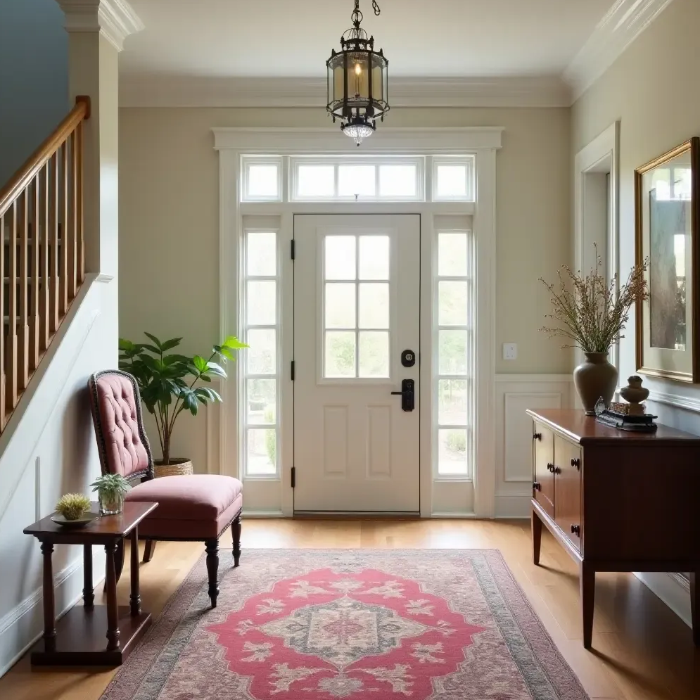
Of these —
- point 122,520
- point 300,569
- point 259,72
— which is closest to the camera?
point 122,520

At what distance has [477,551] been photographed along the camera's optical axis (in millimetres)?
4126

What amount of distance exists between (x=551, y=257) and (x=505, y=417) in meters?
1.16

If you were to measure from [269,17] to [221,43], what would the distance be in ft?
1.62

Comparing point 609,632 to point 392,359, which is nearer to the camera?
point 609,632

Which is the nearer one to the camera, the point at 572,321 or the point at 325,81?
the point at 572,321

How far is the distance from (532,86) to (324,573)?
11.4 feet

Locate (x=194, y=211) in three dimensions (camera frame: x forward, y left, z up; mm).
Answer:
(4909, 1083, 965)

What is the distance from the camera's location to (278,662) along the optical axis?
2.71 m

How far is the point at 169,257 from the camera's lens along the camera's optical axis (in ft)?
16.1

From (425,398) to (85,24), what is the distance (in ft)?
9.98

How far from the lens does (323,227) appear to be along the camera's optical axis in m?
4.92

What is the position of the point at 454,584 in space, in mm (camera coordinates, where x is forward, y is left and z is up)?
(3572, -532, -1192)

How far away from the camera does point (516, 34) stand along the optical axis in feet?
13.4

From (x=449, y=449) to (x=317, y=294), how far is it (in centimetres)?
144

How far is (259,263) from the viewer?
16.3 feet

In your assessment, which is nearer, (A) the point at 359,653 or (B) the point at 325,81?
(A) the point at 359,653

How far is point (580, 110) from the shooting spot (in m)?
4.69

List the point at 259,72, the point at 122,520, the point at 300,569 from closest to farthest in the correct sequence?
1. the point at 122,520
2. the point at 300,569
3. the point at 259,72

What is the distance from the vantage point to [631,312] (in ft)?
12.6

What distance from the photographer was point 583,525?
2886 mm

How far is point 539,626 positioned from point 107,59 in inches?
139

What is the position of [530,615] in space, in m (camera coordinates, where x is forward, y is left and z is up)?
(3.17, -0.81, -1.20)
